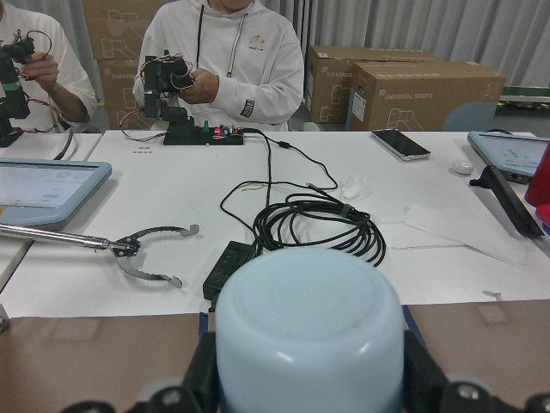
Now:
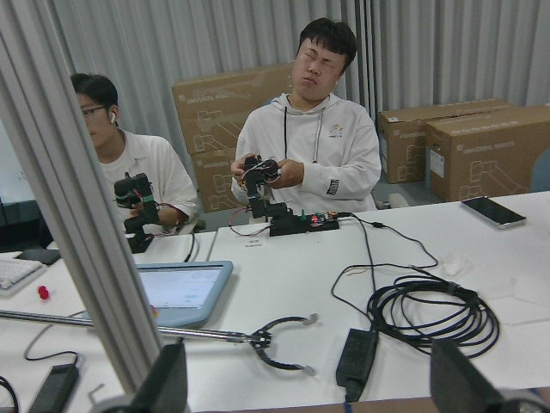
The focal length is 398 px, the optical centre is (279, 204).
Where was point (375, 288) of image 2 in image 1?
[268, 205]
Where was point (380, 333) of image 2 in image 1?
[263, 249]
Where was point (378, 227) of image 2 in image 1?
[284, 147]
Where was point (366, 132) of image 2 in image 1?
[291, 50]
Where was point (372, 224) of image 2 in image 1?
[278, 143]
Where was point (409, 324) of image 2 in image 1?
[295, 241]
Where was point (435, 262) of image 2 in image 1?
[335, 185]
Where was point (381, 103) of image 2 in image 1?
[313, 38]
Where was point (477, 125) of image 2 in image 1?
[402, 72]
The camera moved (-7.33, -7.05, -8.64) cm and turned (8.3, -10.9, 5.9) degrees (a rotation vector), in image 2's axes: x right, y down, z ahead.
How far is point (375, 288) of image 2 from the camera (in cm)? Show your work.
Same point in image 1: (268, 205)
Lens distortion: small
Without the rotation = (268, 205) rotated by (-8.3, 10.9, -5.9) degrees = (348, 261)
Disparity in x = 348 - 375 = -27 px
Pixels from centre = 348 - 279 = 69 px
Depth = (focal length * move right - pixels from centre * move ahead) / disparity = (398 * (-7.33) - 69 * (-8.64)) / (-27) = (-2917.34 - (-596.16)) / (-27) = -2321.18 / (-27) = 86.0 cm
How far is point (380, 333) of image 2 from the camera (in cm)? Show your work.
Same point in image 1: (263, 249)
Lens distortion: small
Without the rotation = (263, 249) rotated by (-8.3, 10.9, -5.9) degrees = (348, 307)
Disparity in x = 348 - 380 = -32 px
Pixels from centre = 348 - 279 = 69 px
Depth = (focal length * move right - pixels from centre * move ahead) / disparity = (398 * (-7.33) - 69 * (-8.64)) / (-32) = (-2917.34 - (-596.16)) / (-32) = -2321.18 / (-32) = 72.5 cm
